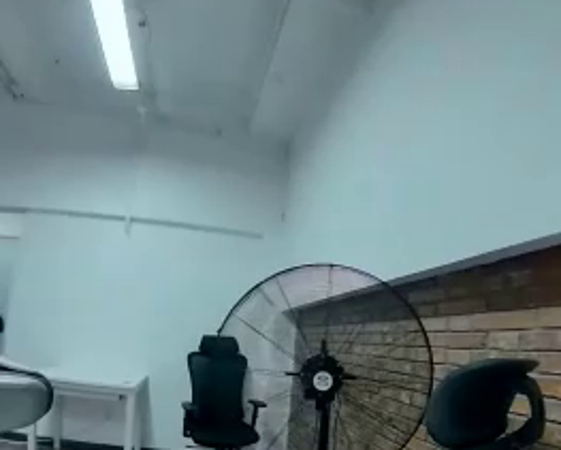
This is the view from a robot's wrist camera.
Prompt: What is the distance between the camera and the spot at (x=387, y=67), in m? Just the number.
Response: 1.50

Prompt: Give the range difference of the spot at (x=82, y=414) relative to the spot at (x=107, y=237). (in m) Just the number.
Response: -0.57

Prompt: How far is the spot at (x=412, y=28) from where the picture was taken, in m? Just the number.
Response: 1.30

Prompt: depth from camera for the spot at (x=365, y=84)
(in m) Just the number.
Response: 1.72

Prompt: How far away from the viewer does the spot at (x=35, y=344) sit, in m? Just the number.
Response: 2.24

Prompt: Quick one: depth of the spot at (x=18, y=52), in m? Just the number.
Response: 2.34

